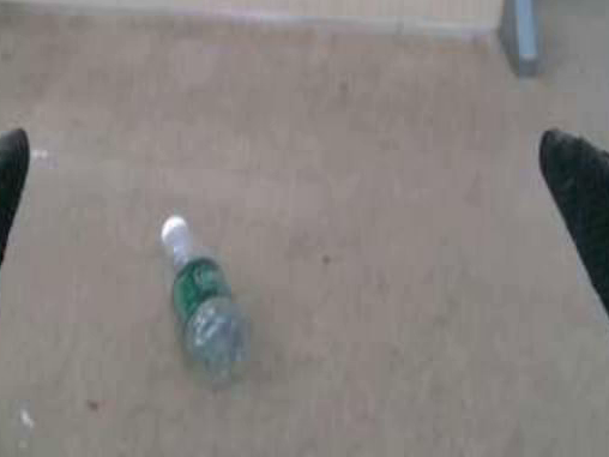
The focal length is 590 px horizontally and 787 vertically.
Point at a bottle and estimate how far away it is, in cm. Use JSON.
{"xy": [213, 324], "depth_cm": 51.8}
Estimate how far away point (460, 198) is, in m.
0.733
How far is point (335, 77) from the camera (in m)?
0.972
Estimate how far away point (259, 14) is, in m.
1.163
